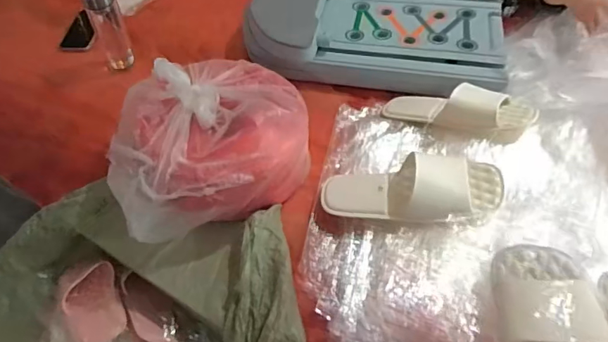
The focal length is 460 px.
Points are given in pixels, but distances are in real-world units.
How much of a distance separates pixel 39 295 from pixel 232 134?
44.5 centimetres

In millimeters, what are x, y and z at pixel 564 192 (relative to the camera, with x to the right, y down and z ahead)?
(353, 26, 689)

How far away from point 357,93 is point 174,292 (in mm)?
502

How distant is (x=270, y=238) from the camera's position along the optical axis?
2.251ft

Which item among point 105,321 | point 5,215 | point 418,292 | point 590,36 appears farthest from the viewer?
point 5,215

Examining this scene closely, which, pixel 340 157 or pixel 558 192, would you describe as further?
pixel 340 157

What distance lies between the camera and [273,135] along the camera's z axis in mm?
669

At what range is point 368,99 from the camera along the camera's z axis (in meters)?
0.896

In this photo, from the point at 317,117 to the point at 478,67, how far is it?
309 millimetres

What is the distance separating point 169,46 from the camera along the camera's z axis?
997 mm

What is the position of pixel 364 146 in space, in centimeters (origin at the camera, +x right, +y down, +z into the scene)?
(10.0, -4.4, 81.2)

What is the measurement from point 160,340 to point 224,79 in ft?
1.375

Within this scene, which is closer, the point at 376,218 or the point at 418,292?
the point at 418,292

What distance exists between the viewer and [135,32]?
38.78 inches

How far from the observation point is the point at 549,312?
0.493 meters

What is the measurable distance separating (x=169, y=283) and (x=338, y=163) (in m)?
0.337

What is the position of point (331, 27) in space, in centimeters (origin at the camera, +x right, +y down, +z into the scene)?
(5.0, -28.4, 89.8)

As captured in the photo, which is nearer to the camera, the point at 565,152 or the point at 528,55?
the point at 565,152

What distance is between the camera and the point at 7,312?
72.8 centimetres

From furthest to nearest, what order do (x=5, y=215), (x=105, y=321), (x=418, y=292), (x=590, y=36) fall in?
(x=5, y=215), (x=590, y=36), (x=105, y=321), (x=418, y=292)

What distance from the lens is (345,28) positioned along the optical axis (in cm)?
91.8

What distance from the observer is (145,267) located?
0.706 m

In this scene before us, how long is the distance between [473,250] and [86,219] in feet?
1.853
